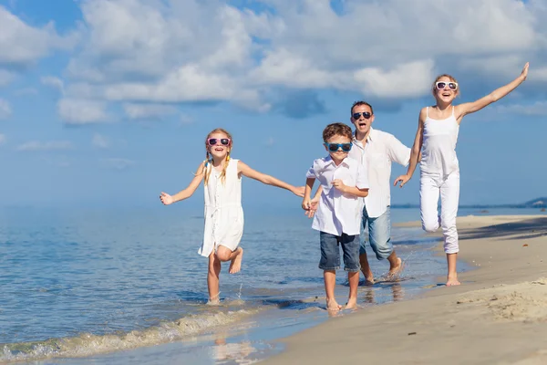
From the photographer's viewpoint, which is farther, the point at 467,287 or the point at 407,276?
the point at 407,276

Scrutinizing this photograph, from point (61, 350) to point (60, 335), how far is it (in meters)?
0.75

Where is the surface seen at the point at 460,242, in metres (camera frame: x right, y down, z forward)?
(4.73, 1.51, 17.06)

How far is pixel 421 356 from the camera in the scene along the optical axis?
407 centimetres

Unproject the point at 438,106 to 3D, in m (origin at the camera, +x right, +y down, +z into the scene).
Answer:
(1.96, -0.91, 8.03)

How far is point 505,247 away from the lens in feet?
44.9

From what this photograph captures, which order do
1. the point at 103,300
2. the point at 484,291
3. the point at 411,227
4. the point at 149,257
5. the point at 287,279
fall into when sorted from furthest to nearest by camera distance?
the point at 411,227 > the point at 149,257 > the point at 287,279 > the point at 103,300 > the point at 484,291

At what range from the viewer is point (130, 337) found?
6.57m

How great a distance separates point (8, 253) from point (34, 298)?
10.5 m

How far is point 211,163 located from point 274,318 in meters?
2.15

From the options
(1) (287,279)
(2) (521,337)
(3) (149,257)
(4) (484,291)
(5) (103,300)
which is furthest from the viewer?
(3) (149,257)

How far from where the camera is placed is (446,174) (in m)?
7.91

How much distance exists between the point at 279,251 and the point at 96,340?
11501 millimetres

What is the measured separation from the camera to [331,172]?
6887 millimetres

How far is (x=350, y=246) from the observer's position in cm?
698

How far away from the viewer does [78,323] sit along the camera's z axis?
753 centimetres

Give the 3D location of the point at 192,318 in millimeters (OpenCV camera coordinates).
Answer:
(-882, 1480, 7379)

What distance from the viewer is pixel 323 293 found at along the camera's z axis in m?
9.24

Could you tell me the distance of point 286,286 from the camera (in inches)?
412

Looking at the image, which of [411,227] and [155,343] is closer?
[155,343]

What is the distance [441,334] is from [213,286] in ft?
13.9

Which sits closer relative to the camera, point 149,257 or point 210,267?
point 210,267

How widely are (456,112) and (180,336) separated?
161 inches
